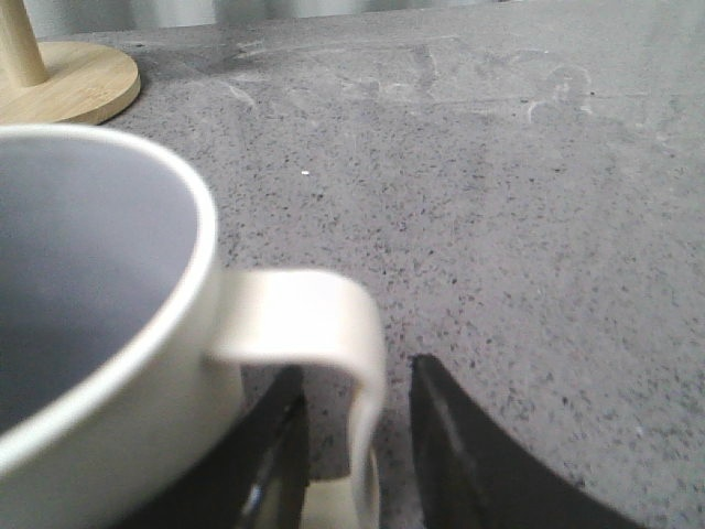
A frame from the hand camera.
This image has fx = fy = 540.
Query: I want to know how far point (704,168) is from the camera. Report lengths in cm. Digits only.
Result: 27.9
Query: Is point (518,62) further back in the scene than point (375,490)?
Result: Yes.
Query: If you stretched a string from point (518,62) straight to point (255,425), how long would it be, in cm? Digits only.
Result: 37.1
